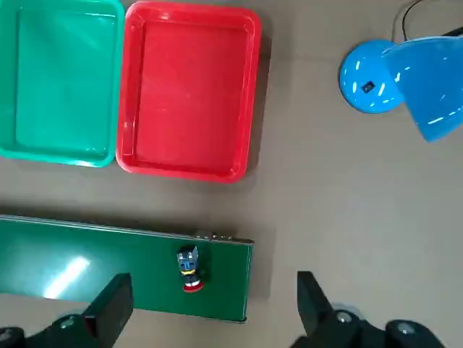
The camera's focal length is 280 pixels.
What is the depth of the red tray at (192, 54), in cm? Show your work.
Real span: about 26.1 cm
Edge pixels: (121, 83), (254, 97)
Span in the image = sqrt((254 - 121)^2 + (97 - 83)^2) = 134 px
Distance from the camera = focal length * real span / span in the image = 280 * 26.1 / 134 = 54.5 cm
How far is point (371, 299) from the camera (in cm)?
59.0
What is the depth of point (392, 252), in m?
0.579
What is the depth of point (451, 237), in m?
0.570
